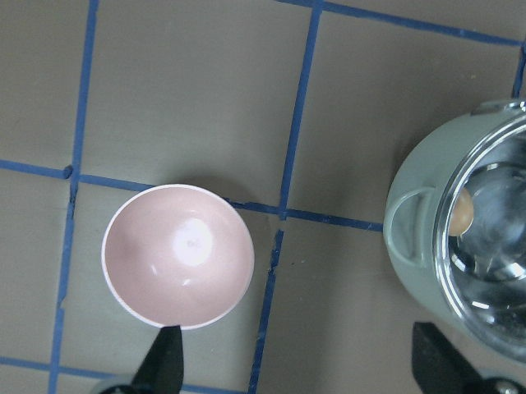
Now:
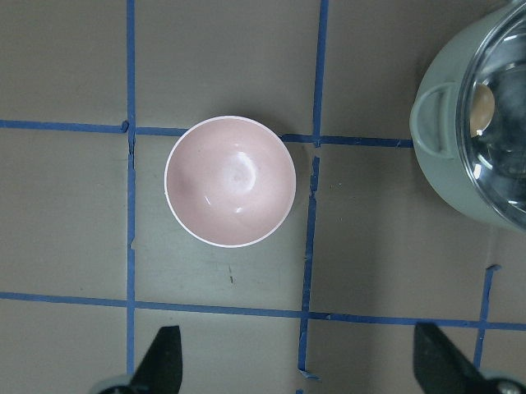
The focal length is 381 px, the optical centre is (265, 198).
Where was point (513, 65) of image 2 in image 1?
[495, 165]
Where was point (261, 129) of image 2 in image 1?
[221, 203]
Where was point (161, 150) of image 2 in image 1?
[107, 203]
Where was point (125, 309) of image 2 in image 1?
[47, 373]
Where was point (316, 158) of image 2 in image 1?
[280, 232]
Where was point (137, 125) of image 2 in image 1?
[82, 173]
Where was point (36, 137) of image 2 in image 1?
out of view
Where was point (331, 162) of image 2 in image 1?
[296, 237]
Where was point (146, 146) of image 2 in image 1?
[90, 196]
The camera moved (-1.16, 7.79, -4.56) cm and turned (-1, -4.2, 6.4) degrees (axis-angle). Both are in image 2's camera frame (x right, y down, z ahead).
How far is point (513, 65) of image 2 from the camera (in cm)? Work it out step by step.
Match in image 1: (495, 165)
Lens distortion: small
Without the rotation = (495, 165) rotated by (1, 4.2, -6.4) degrees = (530, 128)
Disparity in y = 128 - 65 = 63 px
Pixels from centre = 128 - 198 = -70 px
Depth = (focal length * move down - pixels from centre * move ahead) / disparity = (381 * 7.79 - (-70) * (-4.56)) / 63 = (2967.99 - 319.2) / 63 = 2648.79 / 63 = 42.0 cm
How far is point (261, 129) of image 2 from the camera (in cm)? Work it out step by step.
Match in image 1: (221, 203)
Lens distortion: small
Without the rotation = (221, 203) rotated by (1, 4.2, -6.4) degrees = (250, 200)
Disparity in y = 200 - 129 = 71 px
Pixels from centre = 200 - 198 = 2 px
Depth = (focal length * move down - pixels from centre * move ahead) / disparity = (381 * 7.79 - 2 * (-4.56)) / 71 = (2967.99 - (-9.12)) / 71 = 2977.11 / 71 = 41.9 cm
